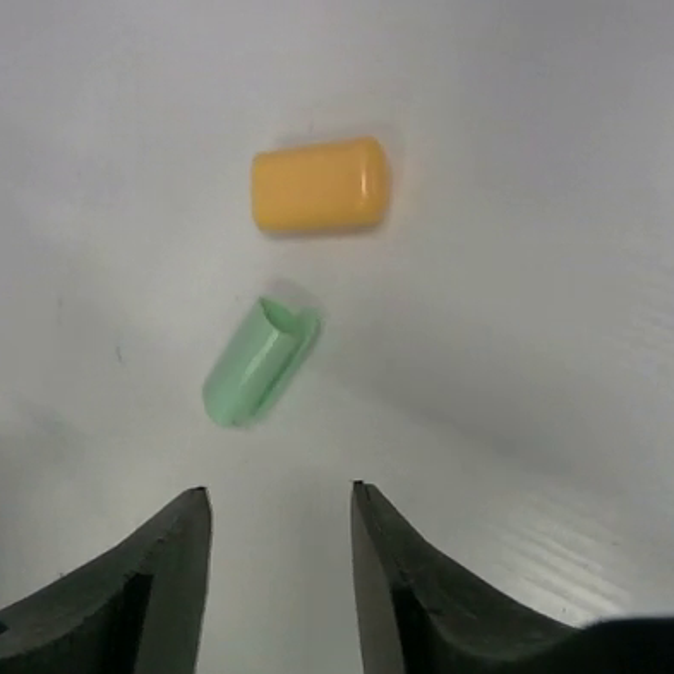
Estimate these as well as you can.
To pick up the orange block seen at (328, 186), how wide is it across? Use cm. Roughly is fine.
2cm
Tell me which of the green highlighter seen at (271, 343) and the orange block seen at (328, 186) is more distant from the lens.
the green highlighter
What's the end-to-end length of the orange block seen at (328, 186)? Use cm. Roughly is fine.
4cm
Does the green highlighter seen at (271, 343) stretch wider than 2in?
no
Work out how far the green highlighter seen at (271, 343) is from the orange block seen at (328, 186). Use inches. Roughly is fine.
2in
